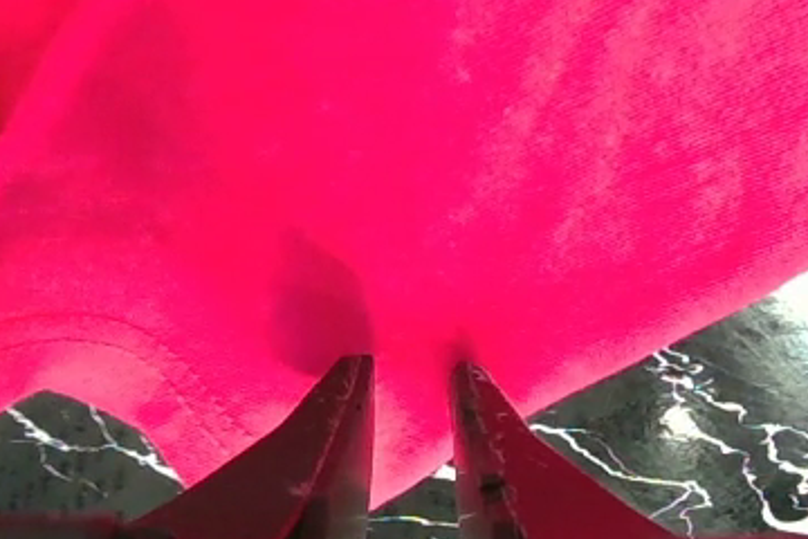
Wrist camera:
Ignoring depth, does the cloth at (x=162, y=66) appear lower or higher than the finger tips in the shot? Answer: higher
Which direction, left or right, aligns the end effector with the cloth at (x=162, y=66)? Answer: left
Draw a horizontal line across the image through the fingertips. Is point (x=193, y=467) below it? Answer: yes
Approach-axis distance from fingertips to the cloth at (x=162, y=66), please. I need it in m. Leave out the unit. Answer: 0.008
